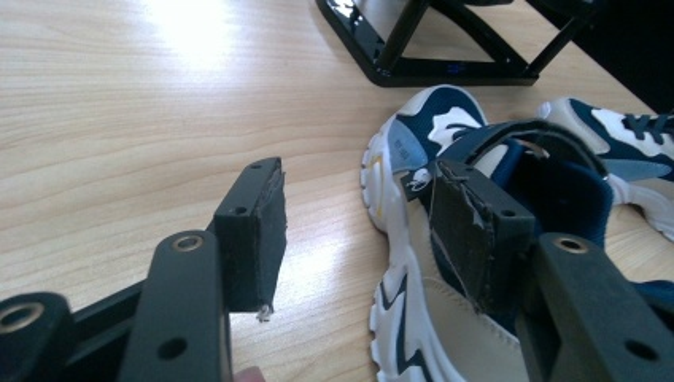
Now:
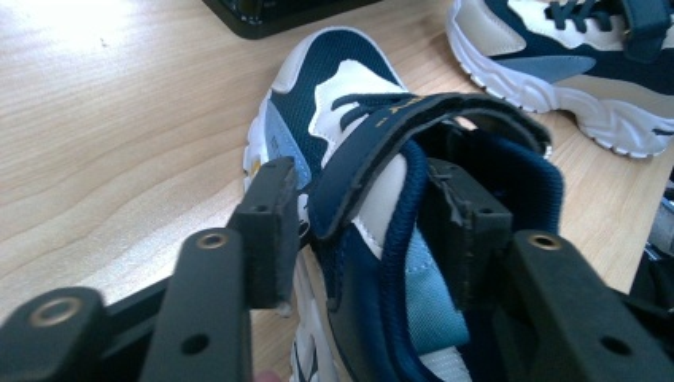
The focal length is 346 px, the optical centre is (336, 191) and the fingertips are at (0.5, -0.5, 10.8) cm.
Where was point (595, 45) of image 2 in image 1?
[670, 155]
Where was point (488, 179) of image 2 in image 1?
[552, 191]
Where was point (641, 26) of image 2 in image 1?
out of view
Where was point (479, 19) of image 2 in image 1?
[568, 123]
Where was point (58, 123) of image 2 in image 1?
[250, 101]
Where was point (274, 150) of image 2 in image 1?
[397, 147]
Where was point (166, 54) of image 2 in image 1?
[321, 80]
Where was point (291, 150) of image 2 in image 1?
[414, 146]
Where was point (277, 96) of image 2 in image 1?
[403, 117]
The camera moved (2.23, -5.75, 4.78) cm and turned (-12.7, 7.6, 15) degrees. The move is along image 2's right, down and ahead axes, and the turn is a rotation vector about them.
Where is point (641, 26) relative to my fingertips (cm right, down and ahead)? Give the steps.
Same point in image 1: out of view, so can't triangulate
Depth ~ 22.6 cm
Right of the camera = (x - centre x) * depth / focal length = (641 - 336) * 22.6 / 346 = 19.9 cm
Down from the camera = (y - centre y) * depth / focal length = (26 - 191) * 22.6 / 346 = -10.8 cm
Offset = (right, down, depth) - fingertips = (19.9, -10.8, 22.6) - (0.5, -0.5, 10.8) = (19.4, -10.3, 11.8) cm
Would the fingertips close on that exact spot? no
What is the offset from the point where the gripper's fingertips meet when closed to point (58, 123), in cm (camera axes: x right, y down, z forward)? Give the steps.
Same point in image 1: (250, 101)
Lens distortion: small
Corrected for the turn = (250, 101) rotated by (12.7, -7.6, -15) degrees = (156, 43)
Shift in x = 156 - 58 = 98 px
Pixels from centre = 156 - 336 = -180 px
Depth = (focal length * move right - pixels from centre * move ahead) / shift = (346 * 2.23 - (-180) * 4.78) / 98 = (771.58 - (-860.4)) / 98 = 1631.98 / 98 = 16.7 cm
Right of the camera ~ -13.6 cm
Down from the camera ~ -3.3 cm
Offset = (right, down, depth) - fingertips = (-13.6, -3.3, 16.7) - (0.5, -0.5, 10.8) = (-14.1, -2.8, 5.9) cm
Would the fingertips close on that exact spot? no
